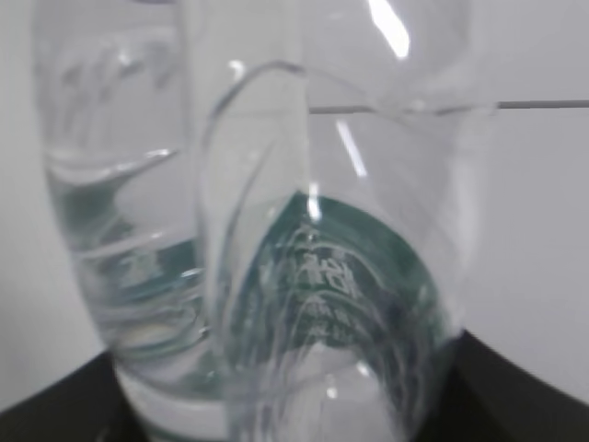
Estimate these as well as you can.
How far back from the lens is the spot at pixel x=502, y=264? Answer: Approximately 10.3 inches.
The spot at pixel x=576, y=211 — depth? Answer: Approximately 10.0 inches.
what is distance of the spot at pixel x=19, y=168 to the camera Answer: Approximately 8.7 inches.
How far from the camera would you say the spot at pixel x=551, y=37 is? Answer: Approximately 10.1 inches.
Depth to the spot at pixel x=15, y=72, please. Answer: Approximately 8.5 inches.
